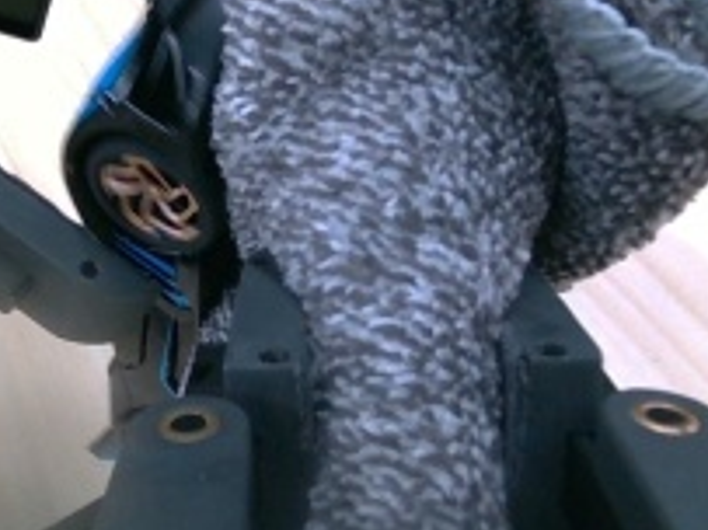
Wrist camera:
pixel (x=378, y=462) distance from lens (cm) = 7
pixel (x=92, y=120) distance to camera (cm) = 11
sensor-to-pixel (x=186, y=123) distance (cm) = 11
